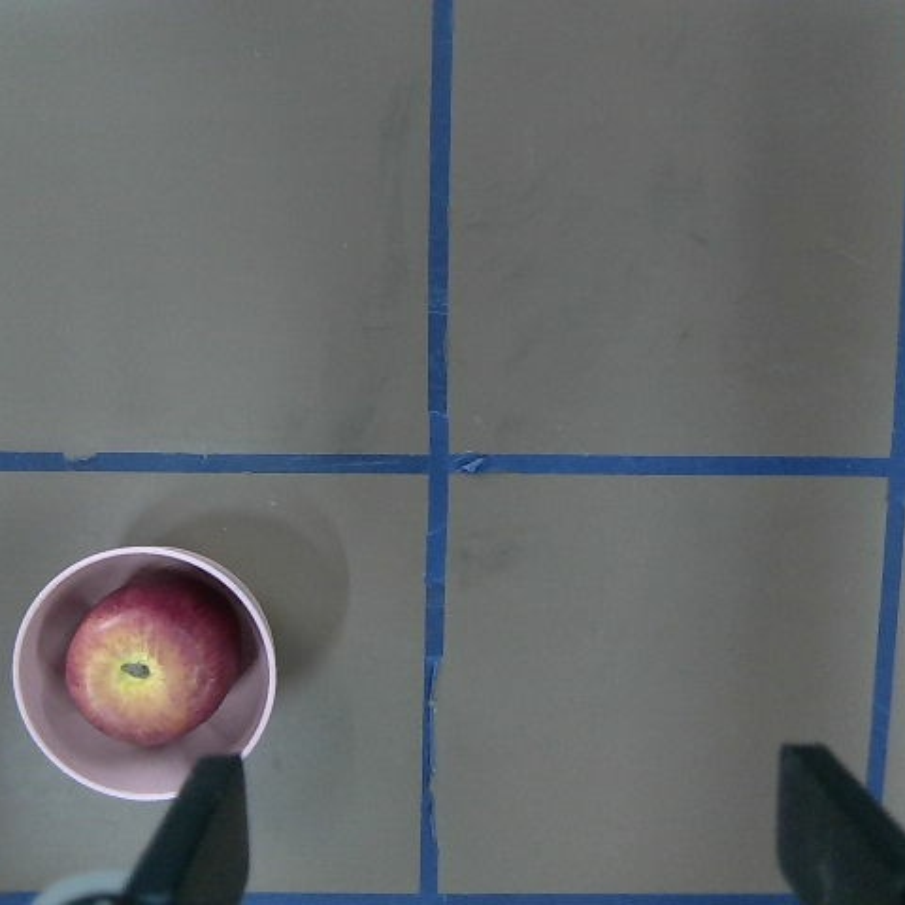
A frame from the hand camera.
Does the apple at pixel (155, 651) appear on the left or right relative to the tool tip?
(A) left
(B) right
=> (A)
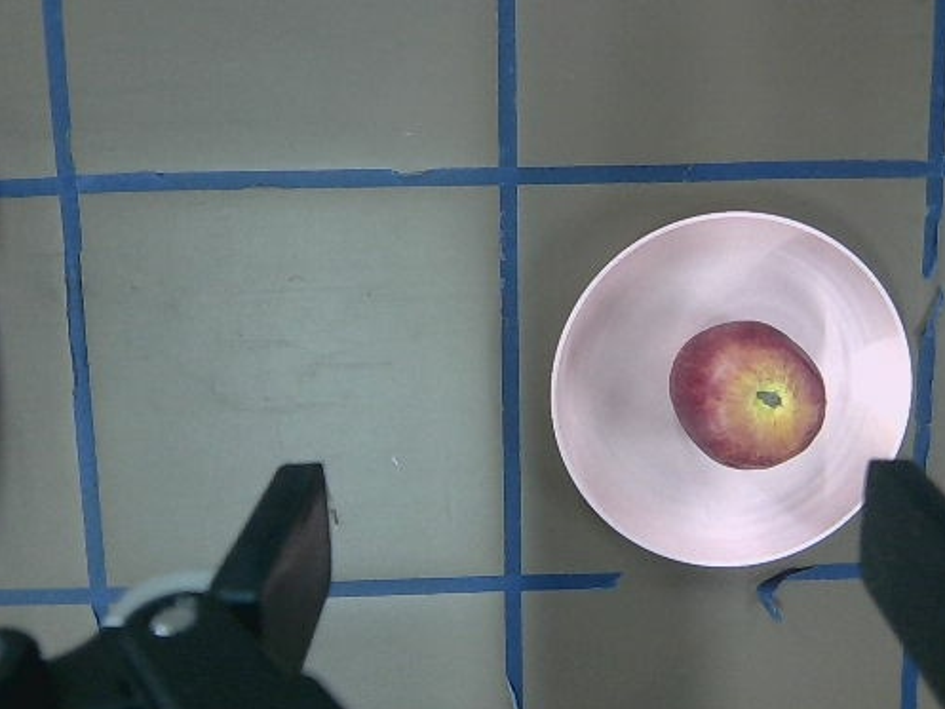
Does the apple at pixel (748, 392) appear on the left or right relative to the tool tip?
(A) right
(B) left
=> (A)
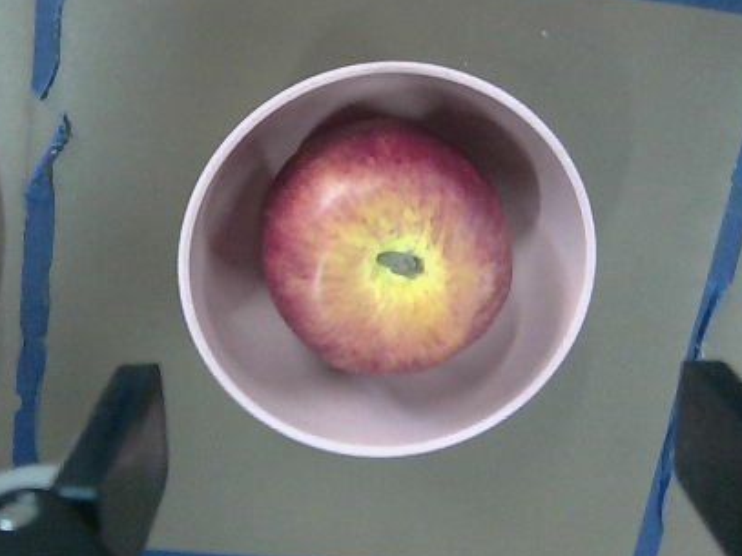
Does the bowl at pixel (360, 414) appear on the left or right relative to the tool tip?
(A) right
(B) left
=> (B)
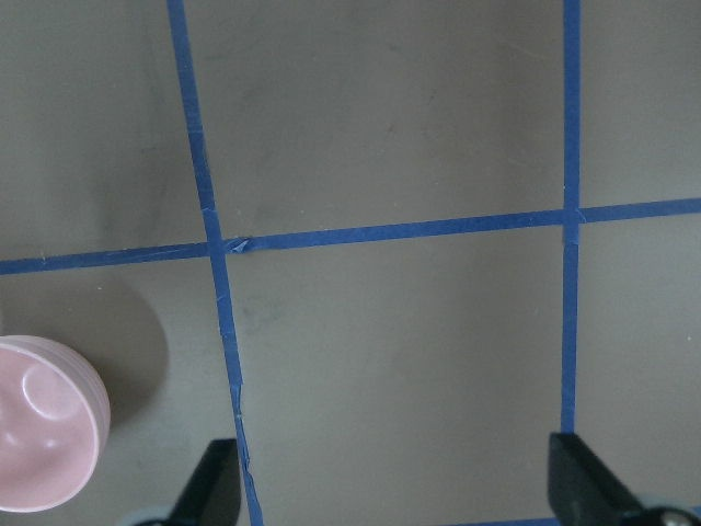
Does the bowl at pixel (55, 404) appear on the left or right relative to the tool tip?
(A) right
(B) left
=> (B)
